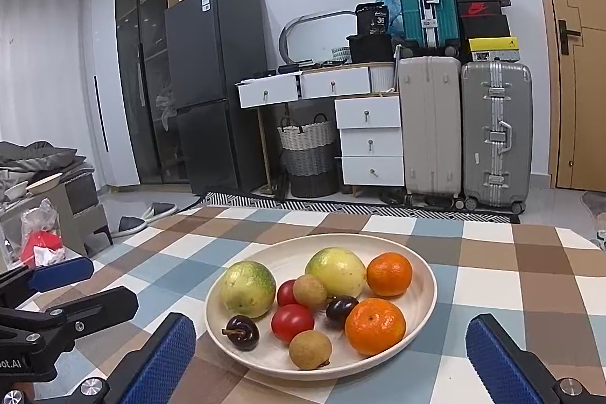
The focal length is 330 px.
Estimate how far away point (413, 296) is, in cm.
27.2
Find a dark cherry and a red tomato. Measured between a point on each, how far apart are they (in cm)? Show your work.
Dark cherry: pixel (241, 330), depth ≈ 23.2 cm
Red tomato: pixel (289, 320), depth ≈ 23.4 cm
Gap across the image ≈ 3.8 cm
Depth gap = 23.4 − 23.2 = 0.2 cm
Total distance = √(gap across the image² + depth gap²) = √(3.8² + 0.2²) = 3.8 cm
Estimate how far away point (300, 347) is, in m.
0.210
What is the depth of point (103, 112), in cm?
263.8
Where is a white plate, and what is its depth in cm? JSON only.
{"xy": [287, 260], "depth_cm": 35.1}
